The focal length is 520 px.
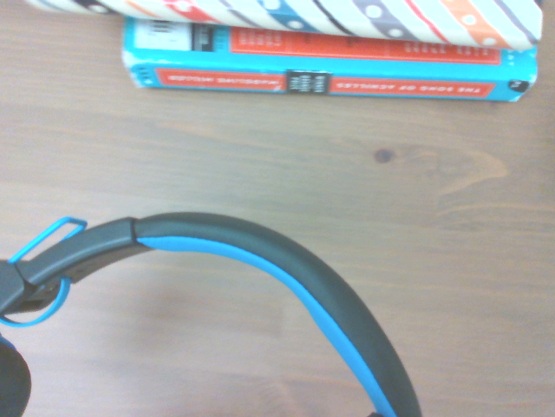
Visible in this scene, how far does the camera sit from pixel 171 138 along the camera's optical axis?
1.007 ft

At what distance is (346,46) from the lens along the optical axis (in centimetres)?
29.0

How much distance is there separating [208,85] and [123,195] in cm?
8.0

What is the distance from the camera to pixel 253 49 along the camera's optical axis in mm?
288

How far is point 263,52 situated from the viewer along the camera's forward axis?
288 mm

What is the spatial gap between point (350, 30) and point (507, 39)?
0.253 feet

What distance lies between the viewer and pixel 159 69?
293mm

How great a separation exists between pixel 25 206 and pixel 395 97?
224 mm

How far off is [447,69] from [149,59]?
163mm

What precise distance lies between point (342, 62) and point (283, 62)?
33 mm

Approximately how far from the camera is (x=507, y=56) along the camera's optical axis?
0.959ft

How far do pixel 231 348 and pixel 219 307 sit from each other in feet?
0.077

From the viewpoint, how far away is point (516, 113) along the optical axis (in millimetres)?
320

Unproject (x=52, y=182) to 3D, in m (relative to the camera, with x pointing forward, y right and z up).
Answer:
(0.301, -0.128, 0.012)

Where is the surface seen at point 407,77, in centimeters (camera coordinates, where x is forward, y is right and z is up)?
(29.2, 7.1, 7.0)

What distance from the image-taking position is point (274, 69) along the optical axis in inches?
11.39

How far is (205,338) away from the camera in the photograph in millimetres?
287

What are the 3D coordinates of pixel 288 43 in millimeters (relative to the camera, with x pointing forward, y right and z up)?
(289, 5, 88)
